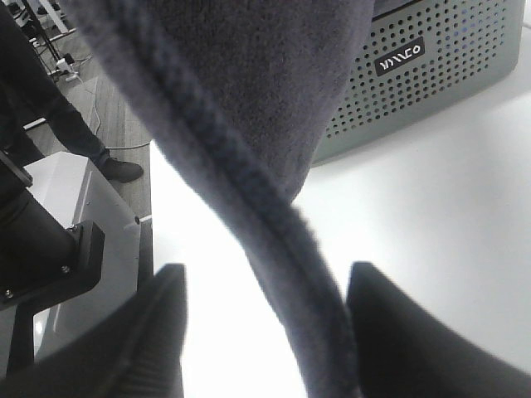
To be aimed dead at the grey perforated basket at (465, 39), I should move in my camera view up.
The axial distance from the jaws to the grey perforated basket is 37.9 centimetres.
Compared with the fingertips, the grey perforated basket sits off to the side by 22.7 centimetres right.
